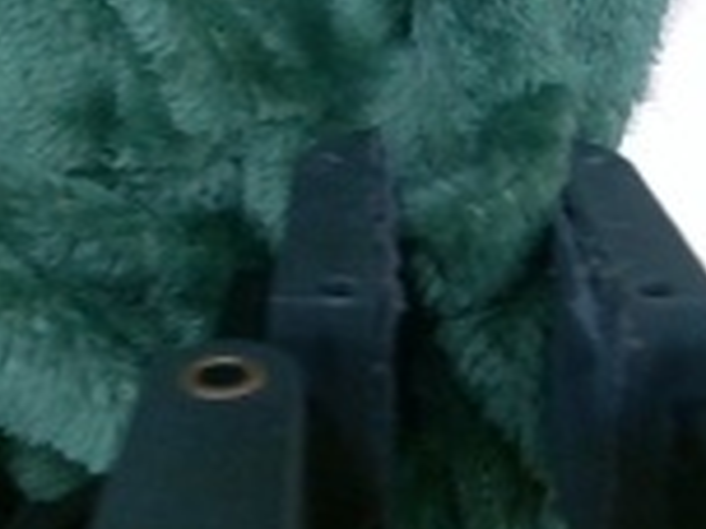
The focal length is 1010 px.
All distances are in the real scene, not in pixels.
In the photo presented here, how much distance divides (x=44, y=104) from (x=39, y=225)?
0.012 meters

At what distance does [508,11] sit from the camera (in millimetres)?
87

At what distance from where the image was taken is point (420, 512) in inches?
3.45

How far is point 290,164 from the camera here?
0.299 feet

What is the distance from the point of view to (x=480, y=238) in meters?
0.085

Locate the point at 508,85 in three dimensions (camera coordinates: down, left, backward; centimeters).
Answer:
(-1.6, -1.4, -8.8)

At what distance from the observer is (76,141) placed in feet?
0.304

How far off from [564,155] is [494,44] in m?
0.012

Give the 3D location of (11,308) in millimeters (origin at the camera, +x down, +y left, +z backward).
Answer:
(4, 29, -86)

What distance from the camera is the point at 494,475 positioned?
0.288 feet

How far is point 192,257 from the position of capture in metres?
0.090

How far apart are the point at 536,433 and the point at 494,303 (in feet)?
0.037

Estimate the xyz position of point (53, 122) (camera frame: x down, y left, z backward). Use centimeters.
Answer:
(-1.3, 2.7, -9.2)

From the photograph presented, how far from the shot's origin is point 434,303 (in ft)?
0.284

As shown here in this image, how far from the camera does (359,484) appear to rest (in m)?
0.075

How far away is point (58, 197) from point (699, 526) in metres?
0.059
